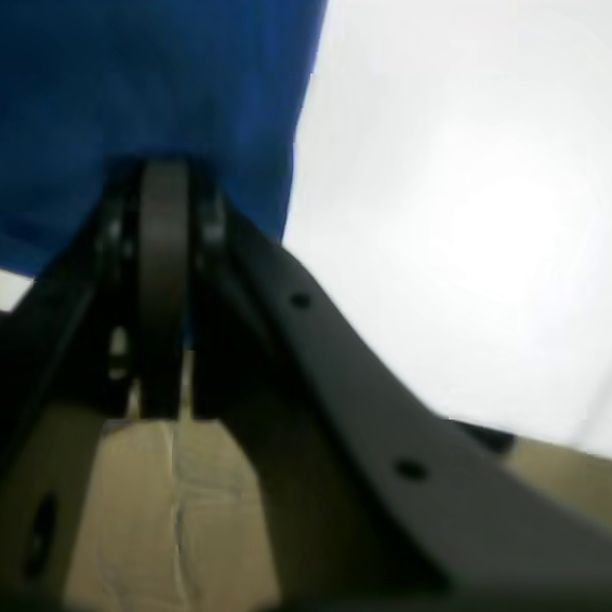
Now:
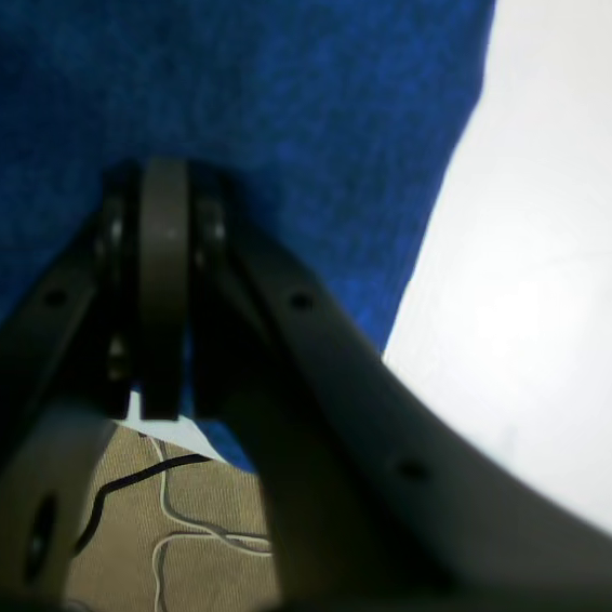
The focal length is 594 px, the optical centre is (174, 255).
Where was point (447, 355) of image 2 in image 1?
[336, 174]
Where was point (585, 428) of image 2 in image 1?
[498, 237]
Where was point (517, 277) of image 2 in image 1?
[399, 68]
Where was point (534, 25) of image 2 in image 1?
out of view
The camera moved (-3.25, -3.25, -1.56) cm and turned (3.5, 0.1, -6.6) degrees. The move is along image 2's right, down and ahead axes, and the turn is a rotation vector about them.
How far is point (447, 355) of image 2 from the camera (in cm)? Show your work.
In image 1: (336, 174)
Lens distortion: small
With the camera's turn undone = (336, 174) rotated by (-3.5, -0.1, 6.6) degrees = (340, 230)
Disparity in y = 230 - 355 = -125 px
Pixels from centre = 230 - 255 = -25 px
Depth = (focal length * move down - pixels from centre * move ahead) / disparity = (594 * (-3.25) - (-25) * (-1.56)) / (-125) = (-1930.5 - 39) / (-125) = -1969.5 / (-125) = 15.8 cm
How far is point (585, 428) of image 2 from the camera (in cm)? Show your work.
In image 1: (498, 237)
Lens distortion: small
With the camera's turn undone = (498, 237) rotated by (-3.5, -0.1, 6.6) degrees = (495, 311)
Disparity in y = 311 - 428 = -117 px
Pixels from centre = 311 - 255 = 56 px
Depth = (focal length * move down - pixels from centre * move ahead) / disparity = (594 * (-3.25) - 56 * (-1.56)) / (-117) = (-1930.5 - (-87.36)) / (-117) = -1843.14 / (-117) = 15.8 cm
